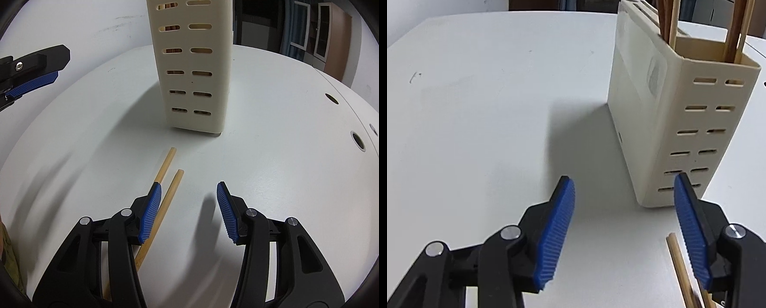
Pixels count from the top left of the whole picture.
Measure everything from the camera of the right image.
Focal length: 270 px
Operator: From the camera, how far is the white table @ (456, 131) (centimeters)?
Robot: 34.9 cm.
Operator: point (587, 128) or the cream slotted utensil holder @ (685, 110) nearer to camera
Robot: The cream slotted utensil holder @ (685, 110).
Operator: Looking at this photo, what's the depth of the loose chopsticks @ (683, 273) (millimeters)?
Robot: 211 mm.
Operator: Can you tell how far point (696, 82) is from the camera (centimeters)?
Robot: 16.4 cm.
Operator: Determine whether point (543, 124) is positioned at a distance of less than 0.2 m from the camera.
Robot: No.
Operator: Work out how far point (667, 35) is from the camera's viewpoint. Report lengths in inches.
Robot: 7.0 in.
